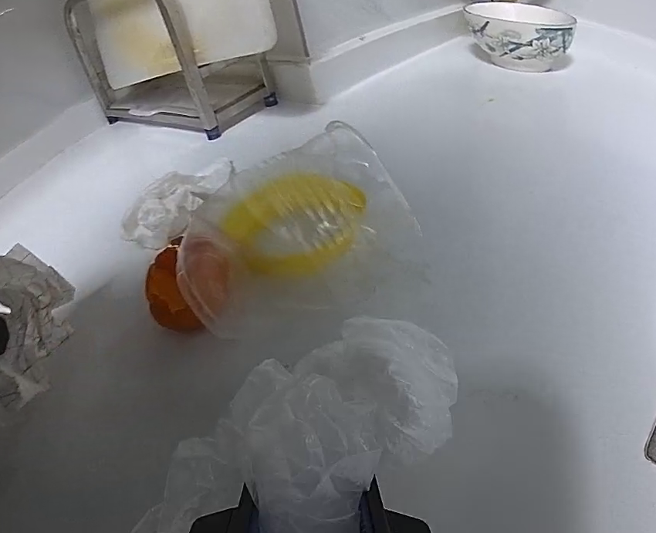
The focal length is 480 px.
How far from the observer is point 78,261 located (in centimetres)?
29.9

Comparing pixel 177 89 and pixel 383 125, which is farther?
pixel 177 89

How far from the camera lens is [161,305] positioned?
8.51 inches

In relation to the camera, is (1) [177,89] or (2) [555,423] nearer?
(2) [555,423]

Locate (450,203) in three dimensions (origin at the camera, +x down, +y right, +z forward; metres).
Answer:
(-0.039, 0.070, 0.270)

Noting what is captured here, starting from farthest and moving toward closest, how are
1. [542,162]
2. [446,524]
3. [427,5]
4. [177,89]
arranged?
[427,5], [177,89], [542,162], [446,524]

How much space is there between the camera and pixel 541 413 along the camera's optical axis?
0.163 metres

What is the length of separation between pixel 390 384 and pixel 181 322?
13.4 centimetres

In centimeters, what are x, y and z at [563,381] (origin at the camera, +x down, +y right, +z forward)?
(4.2, 9.6, 17.2)

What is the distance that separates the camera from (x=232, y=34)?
317mm

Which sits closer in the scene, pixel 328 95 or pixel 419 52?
pixel 328 95

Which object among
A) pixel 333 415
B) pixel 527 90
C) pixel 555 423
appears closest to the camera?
pixel 333 415

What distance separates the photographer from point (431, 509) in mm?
143

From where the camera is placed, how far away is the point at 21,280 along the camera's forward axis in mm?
179

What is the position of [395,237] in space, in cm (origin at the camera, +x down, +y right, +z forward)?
(-1.6, 3.6, 25.3)

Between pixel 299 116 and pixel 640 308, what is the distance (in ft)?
0.997

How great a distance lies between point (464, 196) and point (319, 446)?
0.205 metres

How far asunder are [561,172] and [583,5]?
353mm

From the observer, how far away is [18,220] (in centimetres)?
38.2

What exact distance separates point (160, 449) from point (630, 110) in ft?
1.469

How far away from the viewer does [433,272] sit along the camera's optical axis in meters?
0.229

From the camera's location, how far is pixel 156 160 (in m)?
0.392

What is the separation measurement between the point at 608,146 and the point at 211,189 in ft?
0.947
